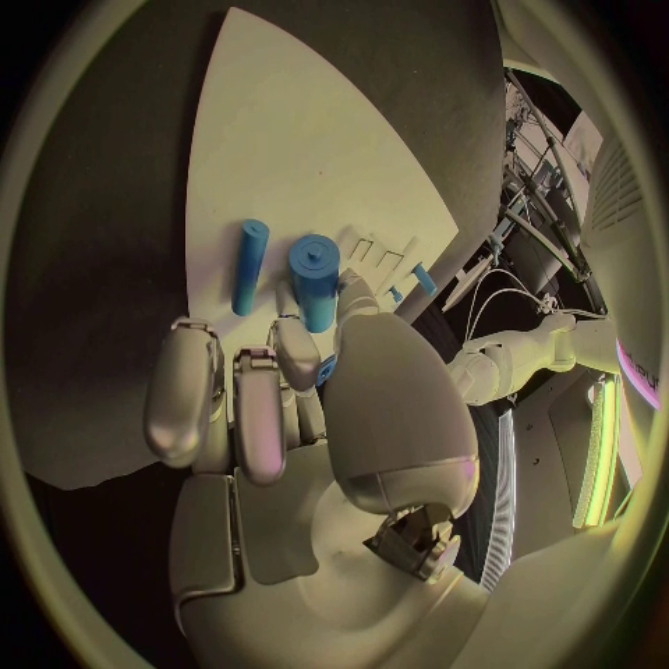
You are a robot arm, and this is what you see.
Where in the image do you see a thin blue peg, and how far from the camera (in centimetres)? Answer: (248, 264), 9.1 centimeters
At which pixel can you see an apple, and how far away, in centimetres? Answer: No apple in view, so I can't say.
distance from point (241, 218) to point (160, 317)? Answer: It comes to 7.5 centimeters.
